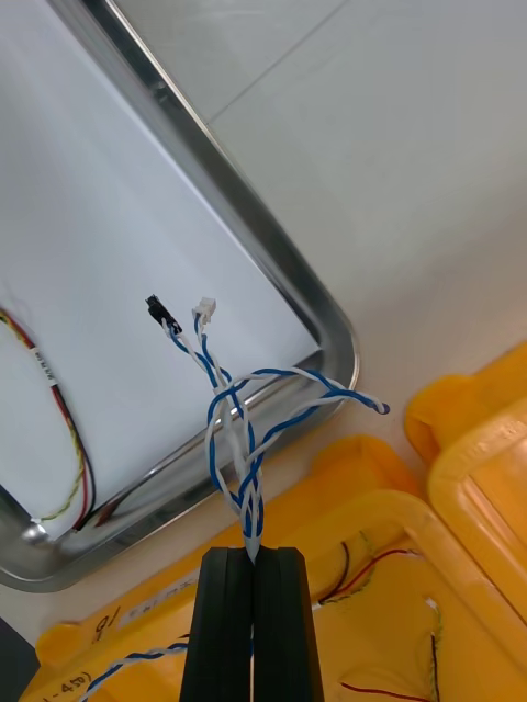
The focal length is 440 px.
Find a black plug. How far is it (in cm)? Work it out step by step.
Pixel: (156, 308)
Edges: (148, 299), (176, 334)
Size in the image = √((176 − 148)² + (334 − 299)²) = 45 px
True size ≈ 2.3 cm
Distance = focal length × true size / size in the image = 440 × 2.3 / 45 = 22.5 cm
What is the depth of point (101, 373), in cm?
24.2
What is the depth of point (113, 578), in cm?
29.4
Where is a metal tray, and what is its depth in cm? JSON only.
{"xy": [27, 556], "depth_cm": 26.0}
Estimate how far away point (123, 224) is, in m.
0.218
